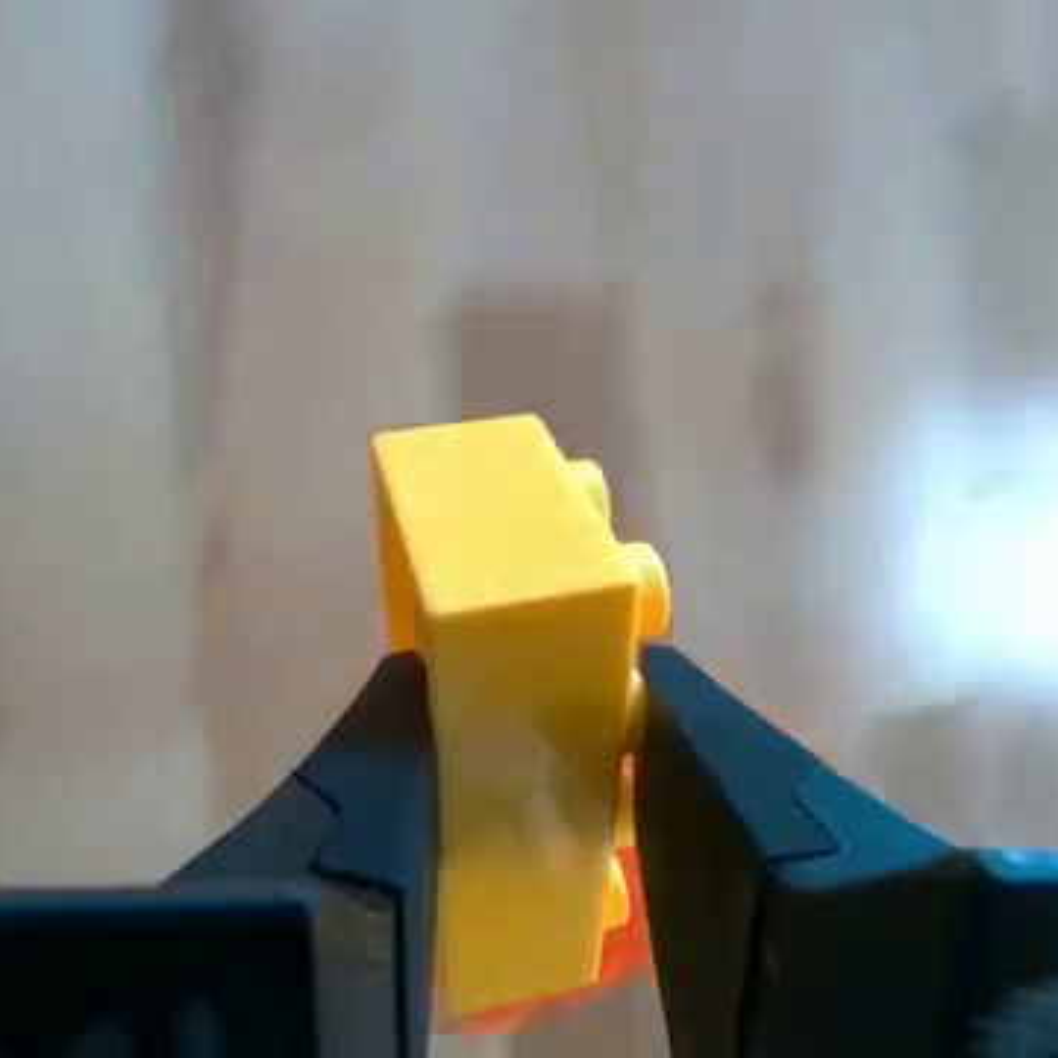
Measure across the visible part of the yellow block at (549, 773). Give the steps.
Real size ≈ 7.2 cm
Edge pixels: (503, 418), (578, 993)
Size in pixels = √((578 − 503)² + (993 − 418)²) = 580 px
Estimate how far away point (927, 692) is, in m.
0.230
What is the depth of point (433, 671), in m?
0.090
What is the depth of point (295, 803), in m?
0.070
